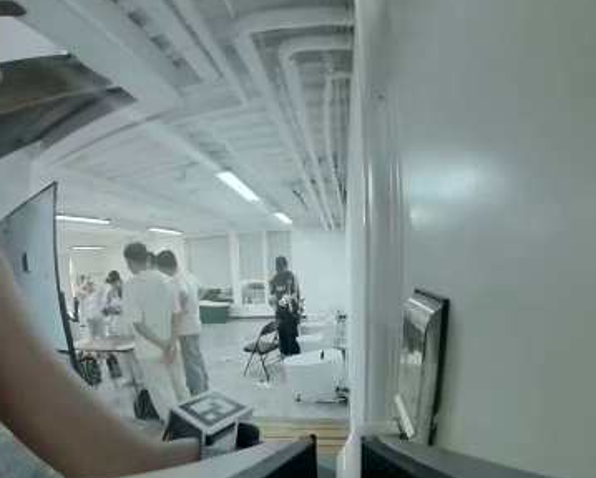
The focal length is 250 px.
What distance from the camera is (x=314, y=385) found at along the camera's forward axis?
7.671 ft

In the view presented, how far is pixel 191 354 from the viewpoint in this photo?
7.512ft

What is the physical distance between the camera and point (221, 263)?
4.47 m

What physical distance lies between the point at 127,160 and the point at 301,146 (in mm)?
1928

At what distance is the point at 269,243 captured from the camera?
452.4cm

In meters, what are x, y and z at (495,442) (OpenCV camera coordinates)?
(0.082, 0.081, 0.061)

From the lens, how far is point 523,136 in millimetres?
70

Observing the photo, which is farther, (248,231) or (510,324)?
(248,231)

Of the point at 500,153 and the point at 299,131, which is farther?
the point at 299,131

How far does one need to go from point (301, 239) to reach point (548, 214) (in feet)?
14.35

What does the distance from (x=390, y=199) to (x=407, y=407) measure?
0.741 ft

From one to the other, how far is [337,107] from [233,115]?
0.91m

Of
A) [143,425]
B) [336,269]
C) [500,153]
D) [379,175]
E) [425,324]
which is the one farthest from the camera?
[336,269]

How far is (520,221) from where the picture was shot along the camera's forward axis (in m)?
0.07

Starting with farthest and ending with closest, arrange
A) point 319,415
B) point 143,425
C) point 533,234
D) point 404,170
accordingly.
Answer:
point 319,415 > point 143,425 > point 404,170 > point 533,234

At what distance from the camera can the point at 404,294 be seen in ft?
0.82

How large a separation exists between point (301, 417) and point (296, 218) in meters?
3.18

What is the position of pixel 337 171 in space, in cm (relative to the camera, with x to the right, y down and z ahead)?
(45.0, -79.7, 297.7)

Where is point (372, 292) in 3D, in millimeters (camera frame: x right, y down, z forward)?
(101, 71, 324)

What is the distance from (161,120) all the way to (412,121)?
7.139 feet

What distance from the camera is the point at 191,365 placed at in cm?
226.4

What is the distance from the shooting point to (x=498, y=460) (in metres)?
0.06

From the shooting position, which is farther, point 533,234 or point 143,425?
point 143,425
